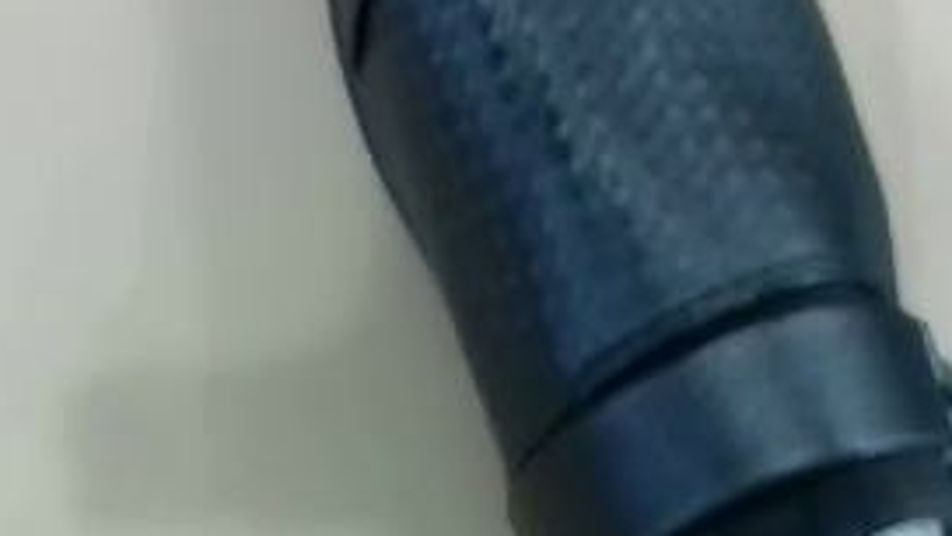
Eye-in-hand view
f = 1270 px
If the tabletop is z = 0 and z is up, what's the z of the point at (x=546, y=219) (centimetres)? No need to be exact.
Its height is 6 cm.
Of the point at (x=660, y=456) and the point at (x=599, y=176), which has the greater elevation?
The point at (x=660, y=456) is higher.
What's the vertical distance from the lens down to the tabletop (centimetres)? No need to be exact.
It's 24 cm up.
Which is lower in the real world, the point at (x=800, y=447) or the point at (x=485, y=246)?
The point at (x=485, y=246) is lower.
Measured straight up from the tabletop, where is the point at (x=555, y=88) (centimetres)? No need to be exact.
Its height is 5 cm.
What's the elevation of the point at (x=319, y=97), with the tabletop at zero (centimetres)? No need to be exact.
Its height is 0 cm.
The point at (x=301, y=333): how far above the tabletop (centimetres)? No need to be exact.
It's 0 cm up.
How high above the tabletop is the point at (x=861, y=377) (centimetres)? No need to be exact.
Its height is 9 cm.
